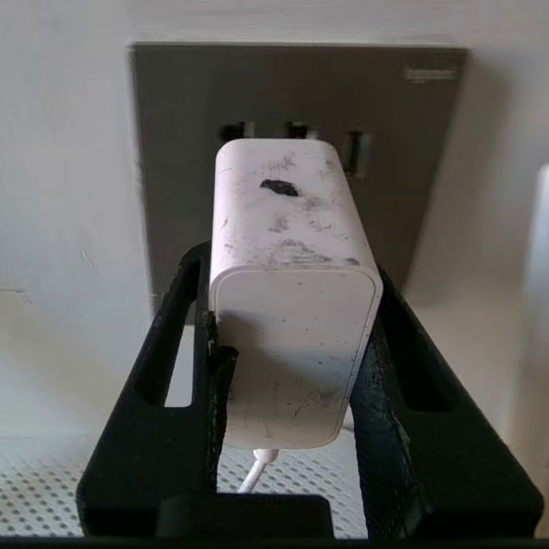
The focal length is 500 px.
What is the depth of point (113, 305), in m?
0.175
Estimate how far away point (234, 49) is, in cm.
12.7
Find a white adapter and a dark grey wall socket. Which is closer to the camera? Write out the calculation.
White adapter: at (293, 288), depth ≈ 8.8 cm
Dark grey wall socket: at (361, 97), depth ≈ 13.5 cm
Comparison: 8.8 < 13.5
Closer: white adapter
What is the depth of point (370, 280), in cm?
8.7
